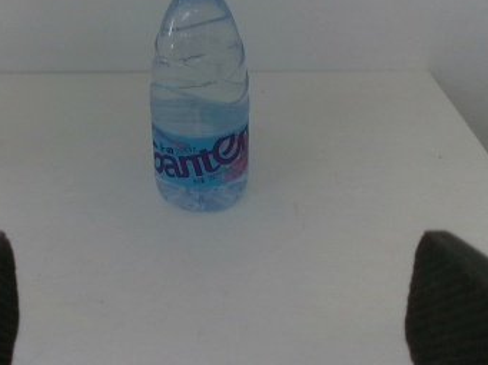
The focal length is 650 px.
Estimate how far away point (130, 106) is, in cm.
59.3
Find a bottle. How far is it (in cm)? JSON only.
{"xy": [199, 76], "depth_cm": 40.0}
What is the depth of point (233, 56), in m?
0.408
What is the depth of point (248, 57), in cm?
64.5
